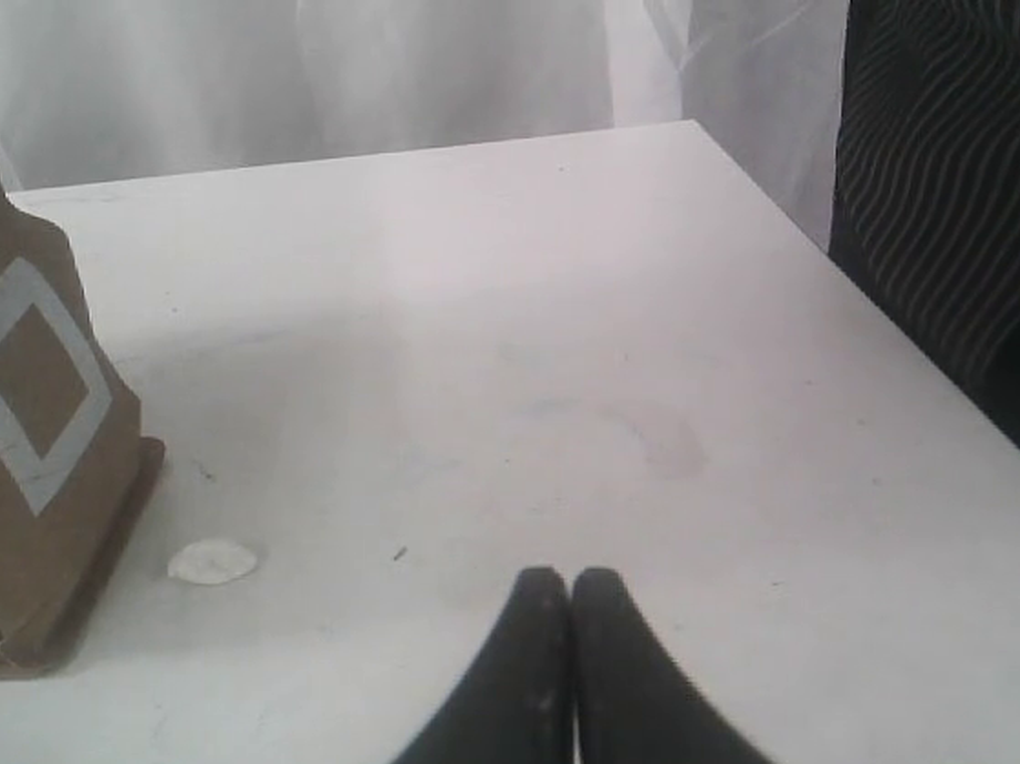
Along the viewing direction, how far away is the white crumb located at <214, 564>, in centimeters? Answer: ~35.0 cm
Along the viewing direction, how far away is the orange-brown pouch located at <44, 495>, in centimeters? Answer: ~31.1 cm
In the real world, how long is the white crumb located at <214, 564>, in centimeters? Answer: ~3.5 cm
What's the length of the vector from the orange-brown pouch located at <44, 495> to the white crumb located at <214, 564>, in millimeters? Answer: ~66 mm
